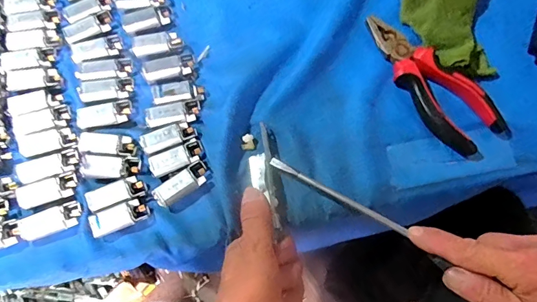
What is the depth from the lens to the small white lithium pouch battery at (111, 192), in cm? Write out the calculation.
Edge pixels: (86, 204), (144, 183)
Physical size across the line of sight ≈ 5.2 cm
Size in pixels = √((144 − 86)² + (204 − 183)²) = 62 px
Focal length ≈ 410 px
Depth = focal length × physical size / size in pixels = 410 × 5.2 / 62 = 34.4 cm
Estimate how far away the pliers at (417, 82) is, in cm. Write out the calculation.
Edge pixels: (380, 19), (494, 133)
Physical size across the line of sight ≈ 14.8 cm
Size in pixels = √((494 − 380)² + (133 − 19)²) = 161 px
Depth = focal length × physical size / size in pixels = 410 × 14.8 / 161 = 37.7 cm
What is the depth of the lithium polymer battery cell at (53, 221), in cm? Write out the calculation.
Edge pixels: (18, 233), (82, 210)
Physical size across the line of sight ≈ 5.6 cm
Size in pixels = √((82 − 18)² + (233 − 210)²) = 68 px
Depth = focal length × physical size / size in pixels = 410 × 5.6 / 68 = 33.8 cm
